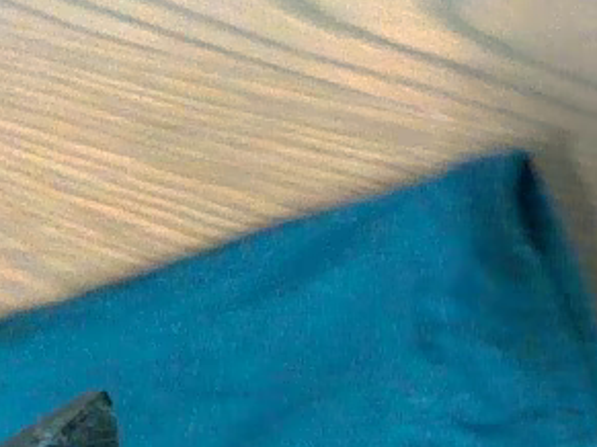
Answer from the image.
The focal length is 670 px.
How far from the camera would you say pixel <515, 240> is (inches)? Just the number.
9.8
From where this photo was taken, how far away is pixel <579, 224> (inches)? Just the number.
9.6
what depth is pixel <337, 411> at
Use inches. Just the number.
10.0
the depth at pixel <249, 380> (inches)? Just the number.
10.6
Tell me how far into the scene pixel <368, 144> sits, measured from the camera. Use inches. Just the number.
11.1
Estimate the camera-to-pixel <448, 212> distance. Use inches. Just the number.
10.3
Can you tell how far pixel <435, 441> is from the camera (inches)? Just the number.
9.4
